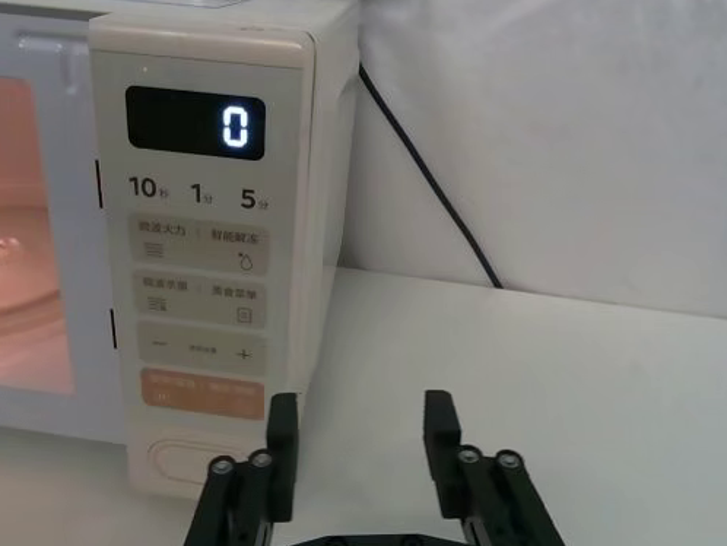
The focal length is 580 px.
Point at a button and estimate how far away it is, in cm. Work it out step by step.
Location: (167, 343)
Opposite edges: (137, 339), (266, 357)
Size in pixels = sqrt((266 - 137)**2 + (357 - 339)**2) = 130 px
Physical size ~ 6.0 cm
Distance from the camera = focal length * physical size / size in pixels = 580 * 6.0 / 130 = 26.8 cm
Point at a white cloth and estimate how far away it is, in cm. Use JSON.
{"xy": [602, 108], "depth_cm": 47.5}
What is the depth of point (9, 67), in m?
0.216
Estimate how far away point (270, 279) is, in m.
0.243
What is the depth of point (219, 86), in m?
0.210
